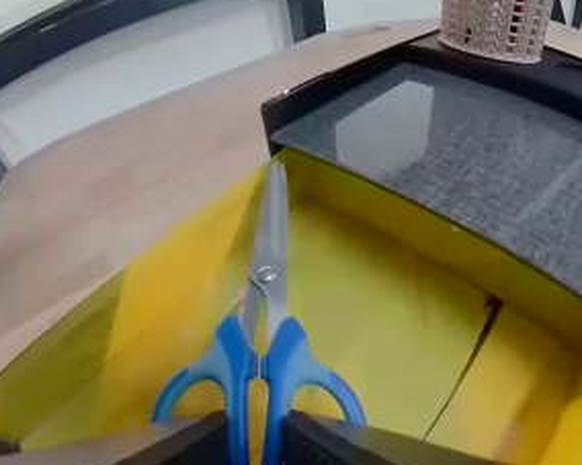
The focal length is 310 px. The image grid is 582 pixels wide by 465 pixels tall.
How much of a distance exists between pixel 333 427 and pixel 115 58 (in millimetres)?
886

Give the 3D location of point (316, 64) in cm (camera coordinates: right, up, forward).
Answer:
(4.1, 25.2, 44.0)

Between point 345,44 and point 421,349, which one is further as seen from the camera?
point 345,44

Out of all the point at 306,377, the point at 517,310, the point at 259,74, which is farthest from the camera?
the point at 259,74

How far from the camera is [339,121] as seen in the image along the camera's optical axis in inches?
6.79

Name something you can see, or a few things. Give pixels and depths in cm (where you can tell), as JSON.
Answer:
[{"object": "steel-bladed scissors", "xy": [259, 355]}, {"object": "black tray-like cover", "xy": [521, 179], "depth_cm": 12.6}, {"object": "yellow rectangular container", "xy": [417, 291], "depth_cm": 15.5}]

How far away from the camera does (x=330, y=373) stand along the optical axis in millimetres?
109

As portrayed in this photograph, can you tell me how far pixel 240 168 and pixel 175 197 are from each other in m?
0.06

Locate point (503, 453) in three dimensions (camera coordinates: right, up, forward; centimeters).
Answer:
(9.1, -8.8, 9.7)

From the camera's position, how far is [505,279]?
127 mm

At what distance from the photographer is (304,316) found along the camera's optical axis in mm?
155

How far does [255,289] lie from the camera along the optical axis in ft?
0.40

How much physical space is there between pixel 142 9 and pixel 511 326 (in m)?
0.86

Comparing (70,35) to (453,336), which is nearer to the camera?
(453,336)

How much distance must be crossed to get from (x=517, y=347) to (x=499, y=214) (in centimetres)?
6.7

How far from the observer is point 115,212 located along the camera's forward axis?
249 mm

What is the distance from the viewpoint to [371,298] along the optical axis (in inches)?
6.17

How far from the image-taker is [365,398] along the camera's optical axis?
0.405 ft
